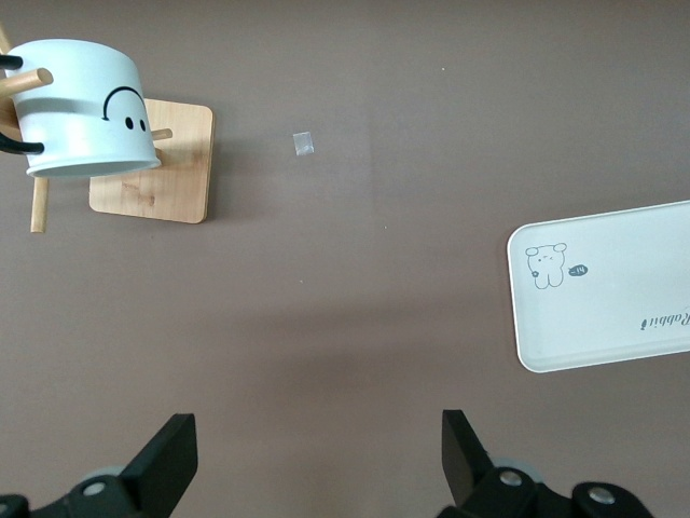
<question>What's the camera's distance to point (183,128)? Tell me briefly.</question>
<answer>About 560 millimeters from the camera.</answer>
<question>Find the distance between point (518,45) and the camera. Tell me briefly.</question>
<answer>Around 564 millimeters.</answer>
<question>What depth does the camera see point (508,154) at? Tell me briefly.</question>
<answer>Maybe 579 millimeters.</answer>
